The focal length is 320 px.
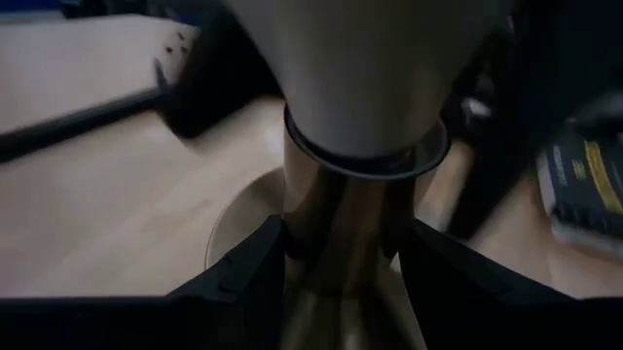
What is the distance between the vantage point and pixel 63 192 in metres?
0.282

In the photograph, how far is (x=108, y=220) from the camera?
25.4cm

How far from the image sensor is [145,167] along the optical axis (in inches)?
12.73

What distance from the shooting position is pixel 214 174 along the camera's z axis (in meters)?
0.320

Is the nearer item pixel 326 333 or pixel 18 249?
pixel 326 333

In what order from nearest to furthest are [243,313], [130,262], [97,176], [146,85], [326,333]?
[243,313], [326,333], [130,262], [97,176], [146,85]

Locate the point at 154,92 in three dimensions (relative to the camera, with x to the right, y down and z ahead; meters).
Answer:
(-0.235, -0.124, 0.461)

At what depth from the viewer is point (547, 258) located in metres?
0.246

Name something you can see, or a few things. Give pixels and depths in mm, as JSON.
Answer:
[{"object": "socket stem", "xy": [336, 210], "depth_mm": 79}]

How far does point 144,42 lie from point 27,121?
0.519 m

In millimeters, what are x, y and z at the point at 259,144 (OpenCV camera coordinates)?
(-66, -39, 380)

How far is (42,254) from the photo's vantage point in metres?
0.223

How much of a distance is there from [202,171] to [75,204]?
0.362 feet

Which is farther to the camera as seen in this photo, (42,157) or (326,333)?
(42,157)

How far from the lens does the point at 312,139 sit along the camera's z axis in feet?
0.238

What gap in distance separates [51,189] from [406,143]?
1.105 ft

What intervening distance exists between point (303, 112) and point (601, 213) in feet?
0.994

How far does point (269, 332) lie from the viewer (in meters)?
0.079
